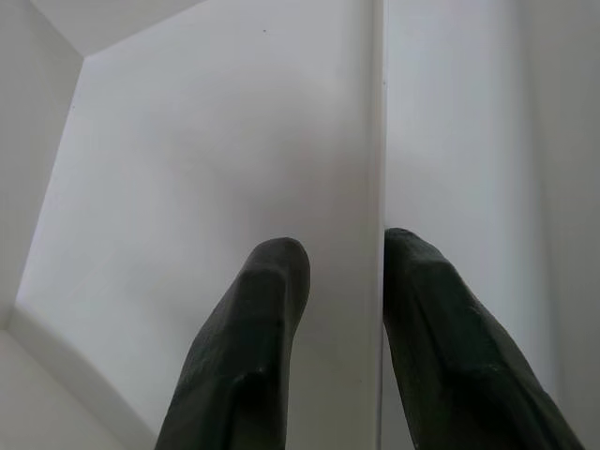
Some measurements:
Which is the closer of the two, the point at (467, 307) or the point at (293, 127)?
The point at (467, 307)
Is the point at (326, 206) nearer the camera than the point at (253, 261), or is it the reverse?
The point at (253, 261)
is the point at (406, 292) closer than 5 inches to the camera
Yes
